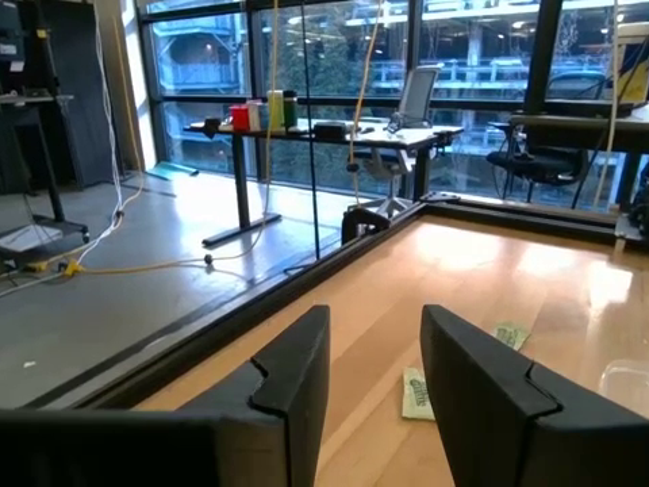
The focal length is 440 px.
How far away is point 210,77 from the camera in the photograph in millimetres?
3323

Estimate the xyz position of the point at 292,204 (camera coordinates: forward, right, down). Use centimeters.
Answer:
(299.1, -21.7, -26.1)

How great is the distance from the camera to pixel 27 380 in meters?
1.389

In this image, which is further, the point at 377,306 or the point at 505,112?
the point at 505,112

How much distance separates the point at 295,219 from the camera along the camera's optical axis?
9.181 ft

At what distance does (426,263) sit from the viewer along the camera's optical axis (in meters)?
0.588

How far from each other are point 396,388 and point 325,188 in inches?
108.06

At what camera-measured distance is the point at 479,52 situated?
2538 mm

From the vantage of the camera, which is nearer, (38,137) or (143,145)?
(38,137)

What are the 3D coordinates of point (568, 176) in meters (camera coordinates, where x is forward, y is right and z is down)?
(2.103, 1.176, -0.323)

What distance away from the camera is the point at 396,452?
303 mm

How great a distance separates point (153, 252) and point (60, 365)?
2.966 ft

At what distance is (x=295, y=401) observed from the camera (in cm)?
6.3

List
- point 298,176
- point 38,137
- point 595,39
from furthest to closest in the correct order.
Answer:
point 298,176
point 38,137
point 595,39

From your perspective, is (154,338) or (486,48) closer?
(154,338)

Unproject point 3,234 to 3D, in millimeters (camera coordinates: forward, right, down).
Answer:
(2253, -1669, -46)

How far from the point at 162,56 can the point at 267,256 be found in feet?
7.146

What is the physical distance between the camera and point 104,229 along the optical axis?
2.565 metres

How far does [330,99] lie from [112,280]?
1.723 meters

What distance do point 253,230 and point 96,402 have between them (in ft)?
7.554

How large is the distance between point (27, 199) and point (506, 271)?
3.259m

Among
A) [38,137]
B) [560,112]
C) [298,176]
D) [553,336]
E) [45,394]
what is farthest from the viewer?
[298,176]

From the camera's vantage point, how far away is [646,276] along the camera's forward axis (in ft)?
1.776
